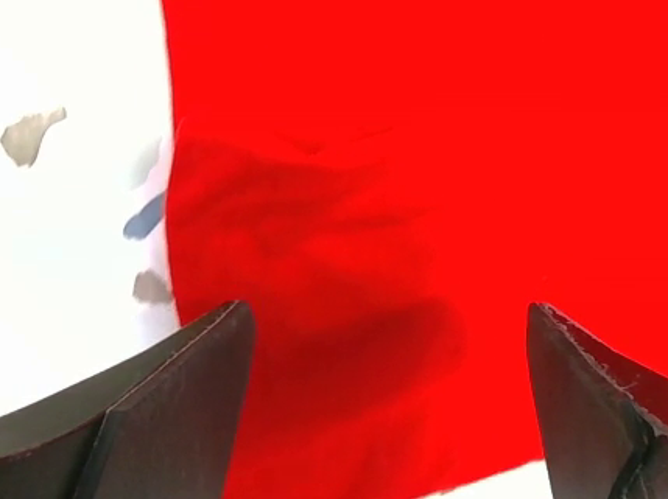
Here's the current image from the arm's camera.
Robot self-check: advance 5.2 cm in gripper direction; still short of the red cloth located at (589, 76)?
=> Yes.
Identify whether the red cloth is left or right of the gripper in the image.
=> Right.
